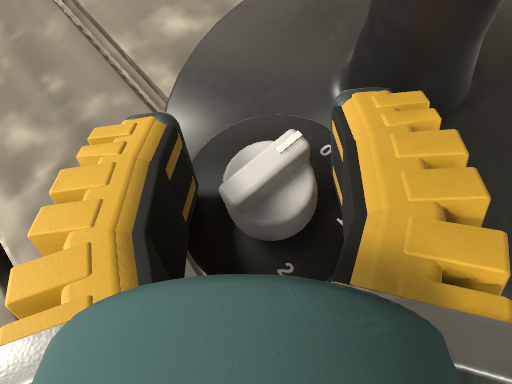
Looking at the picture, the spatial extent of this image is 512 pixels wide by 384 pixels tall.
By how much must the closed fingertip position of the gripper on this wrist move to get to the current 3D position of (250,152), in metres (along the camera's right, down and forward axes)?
(-0.003, -0.005, 0.011)

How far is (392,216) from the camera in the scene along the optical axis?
7.3 cm

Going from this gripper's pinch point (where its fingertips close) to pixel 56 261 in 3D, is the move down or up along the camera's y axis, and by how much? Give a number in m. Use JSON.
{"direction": "down", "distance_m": 0.022}

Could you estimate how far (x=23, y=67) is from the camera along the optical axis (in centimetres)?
22.9

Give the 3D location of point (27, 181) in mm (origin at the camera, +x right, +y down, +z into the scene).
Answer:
(-116, -5, 199)

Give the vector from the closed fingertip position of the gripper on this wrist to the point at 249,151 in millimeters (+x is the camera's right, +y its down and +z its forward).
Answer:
(-3, -5, 12)

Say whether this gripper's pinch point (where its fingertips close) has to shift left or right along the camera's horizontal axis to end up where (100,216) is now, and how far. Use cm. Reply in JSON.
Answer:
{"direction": "left", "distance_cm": 3.4}

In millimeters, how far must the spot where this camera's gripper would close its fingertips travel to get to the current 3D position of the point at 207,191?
32

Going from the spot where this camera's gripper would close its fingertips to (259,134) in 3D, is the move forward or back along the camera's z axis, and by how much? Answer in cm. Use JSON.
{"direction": "forward", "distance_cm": 3.1}

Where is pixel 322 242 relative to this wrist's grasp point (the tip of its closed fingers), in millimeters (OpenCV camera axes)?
(21, 25, 13)

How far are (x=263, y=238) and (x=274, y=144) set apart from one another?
0.107 ft

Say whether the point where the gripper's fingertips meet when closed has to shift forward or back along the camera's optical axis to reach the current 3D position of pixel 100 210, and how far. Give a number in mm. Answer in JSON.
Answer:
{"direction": "back", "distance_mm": 32}

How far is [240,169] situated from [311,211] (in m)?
0.03

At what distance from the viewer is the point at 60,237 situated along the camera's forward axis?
3.31 inches

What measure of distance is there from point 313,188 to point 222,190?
29mm

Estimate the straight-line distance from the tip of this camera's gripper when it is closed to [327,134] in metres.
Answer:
0.04

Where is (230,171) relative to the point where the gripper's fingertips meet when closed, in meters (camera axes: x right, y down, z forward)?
(-0.009, 0.002, 0.010)

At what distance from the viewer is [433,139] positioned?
0.09m

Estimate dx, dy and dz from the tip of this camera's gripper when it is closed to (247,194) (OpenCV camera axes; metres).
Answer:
(-0.003, 0.009, -0.006)

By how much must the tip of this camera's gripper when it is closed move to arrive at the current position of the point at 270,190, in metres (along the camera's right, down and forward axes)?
(0.004, 0.008, 0.002)
